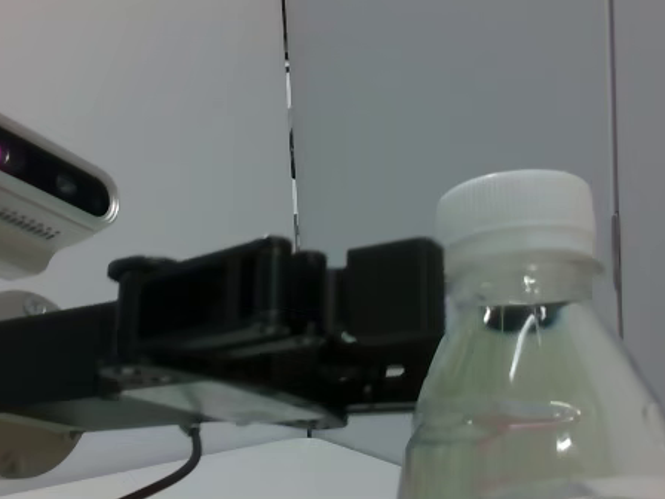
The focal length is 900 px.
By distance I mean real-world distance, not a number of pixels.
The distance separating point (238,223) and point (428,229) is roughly 9 in.
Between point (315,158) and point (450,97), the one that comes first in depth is point (450,97).
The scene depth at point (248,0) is 35 in.
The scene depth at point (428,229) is 29 in.
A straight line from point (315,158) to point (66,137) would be 9 in long.
